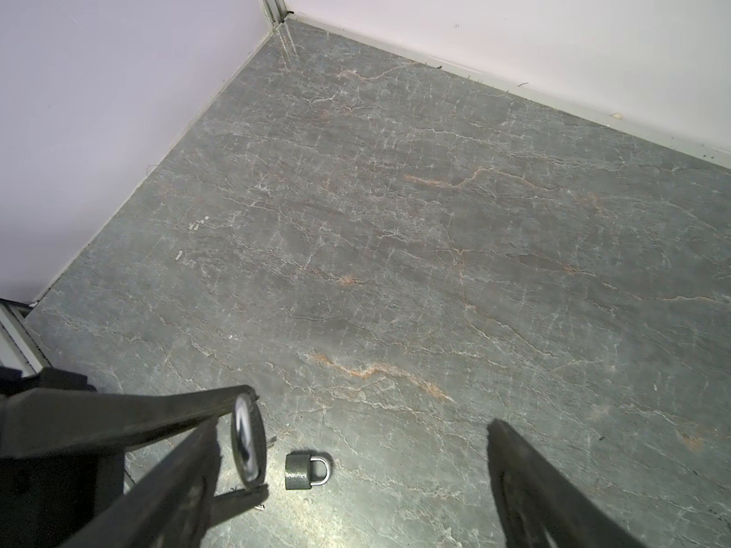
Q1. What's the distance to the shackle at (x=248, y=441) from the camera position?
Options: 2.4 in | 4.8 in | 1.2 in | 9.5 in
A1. 4.8 in

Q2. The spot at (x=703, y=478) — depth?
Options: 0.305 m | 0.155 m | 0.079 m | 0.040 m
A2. 0.305 m

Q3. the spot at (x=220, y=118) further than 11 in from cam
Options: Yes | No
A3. Yes

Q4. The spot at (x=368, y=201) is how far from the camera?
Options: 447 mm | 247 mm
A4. 447 mm

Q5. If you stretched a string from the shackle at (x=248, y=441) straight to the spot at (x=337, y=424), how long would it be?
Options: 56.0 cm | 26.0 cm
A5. 26.0 cm

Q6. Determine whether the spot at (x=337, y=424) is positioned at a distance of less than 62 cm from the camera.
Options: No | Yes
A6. Yes

